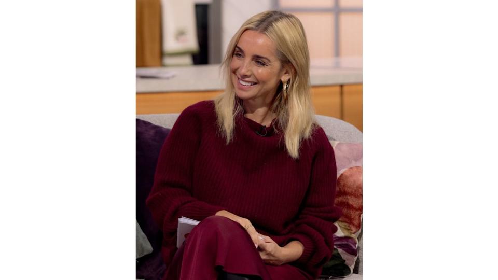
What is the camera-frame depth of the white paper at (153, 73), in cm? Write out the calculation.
Edge pixels: (135, 73), (175, 73)
Physical span across the view ≈ 12.6 cm
Apparent span = 175 - 135 = 40 px
Focal length ≈ 2230 px
Depth = focal length * physical span / apparent span = 2230 * 12.6 / 40 = 702.5 cm
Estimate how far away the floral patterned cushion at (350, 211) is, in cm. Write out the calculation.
Edge pixels: (350, 142), (337, 279)
Physical span across the view ≈ 36.9 cm
Apparent span = sqrt((350 - 337)^2 + (279 - 142)^2) = 138 px
Depth = focal length * physical span / apparent span = 2230 * 36.9 / 138 = 596.3 cm
